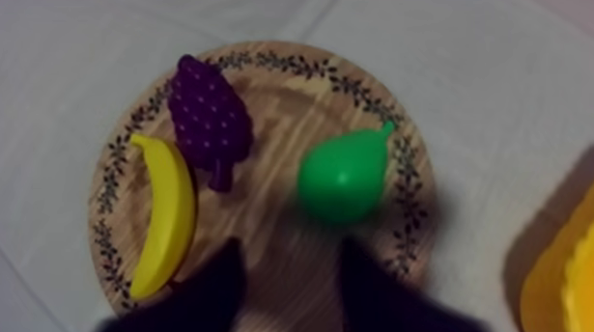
Q1. Say the depth of the wooden board @ x=260, y=97.
(A) 33.2 cm (B) 48.4 cm
A1. (A) 33.2 cm

Q2. How far is the yellow basket @ x=579, y=272 from where the picture was taken?
(A) 10.3 cm (B) 27.5 cm (C) 16.8 cm (D) 44.9 cm
A2. (C) 16.8 cm

Q3. Judge whether pixel x=494, y=314 lies more than 16 cm away from the camera.
(A) Yes (B) No
A3. (A) Yes

Q4. Could you estimate how far pixel x=232, y=83 is from the camera?
(A) 33.7 cm (B) 16.9 cm (C) 67.2 cm (D) 8.5 cm
A4. (A) 33.7 cm

Q5. If you measured from the camera, would pixel x=219, y=156 or pixel x=113, y=43 be closer?
(A) pixel x=113, y=43 (B) pixel x=219, y=156
A5. (B) pixel x=219, y=156

Q6. distance from camera to pixel x=480, y=115?
(A) 92.2 cm (B) 53.7 cm (C) 31.3 cm
A6. (C) 31.3 cm

Q7. For pixel x=82, y=13 and pixel x=44, y=168, how much farther from the camera is the first?
(A) 11.0 cm (B) 6.4 cm
A7. (B) 6.4 cm

